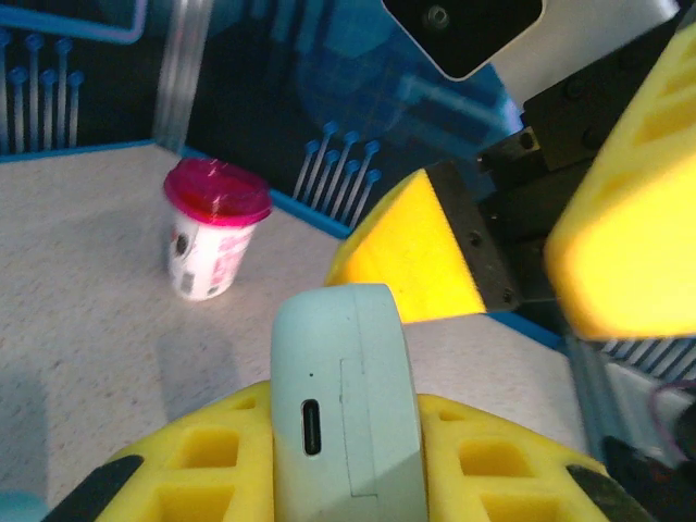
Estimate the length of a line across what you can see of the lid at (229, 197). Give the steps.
True size ~ 9.2 cm
Edges: (167, 177), (270, 211)
Size in pixels = sqrt((270 - 167)**2 + (211 - 177)**2) = 108 px
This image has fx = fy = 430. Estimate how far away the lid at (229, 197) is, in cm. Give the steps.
Distance = focal length * true size / size in pixels = 430 * 9.2 / 108 = 36.6 cm
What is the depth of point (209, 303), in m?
0.40
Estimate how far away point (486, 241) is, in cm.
16.1
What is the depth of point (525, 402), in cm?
44.5
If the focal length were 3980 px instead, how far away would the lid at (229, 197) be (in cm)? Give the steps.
Distance = focal length * true size / size in pixels = 3980 * 9.2 / 108 = 339.0 cm
